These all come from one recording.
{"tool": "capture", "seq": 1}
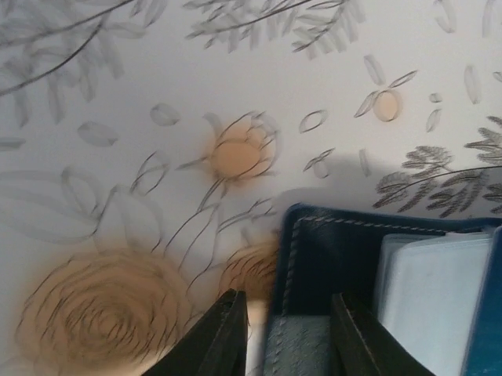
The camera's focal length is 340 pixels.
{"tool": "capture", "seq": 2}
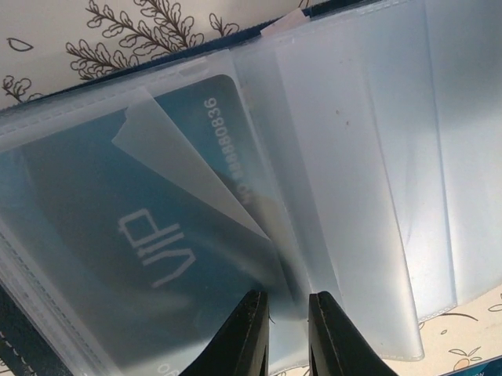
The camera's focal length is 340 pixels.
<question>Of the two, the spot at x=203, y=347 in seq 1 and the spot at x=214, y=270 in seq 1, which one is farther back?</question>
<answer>spot at x=214, y=270 in seq 1</answer>
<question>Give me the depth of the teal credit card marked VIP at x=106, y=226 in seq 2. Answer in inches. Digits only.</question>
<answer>3.0</answer>
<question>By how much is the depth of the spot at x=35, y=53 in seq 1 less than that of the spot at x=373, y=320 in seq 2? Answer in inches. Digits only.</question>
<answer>1.0</answer>
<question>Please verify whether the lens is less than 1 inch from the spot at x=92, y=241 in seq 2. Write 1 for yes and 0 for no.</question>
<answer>0</answer>
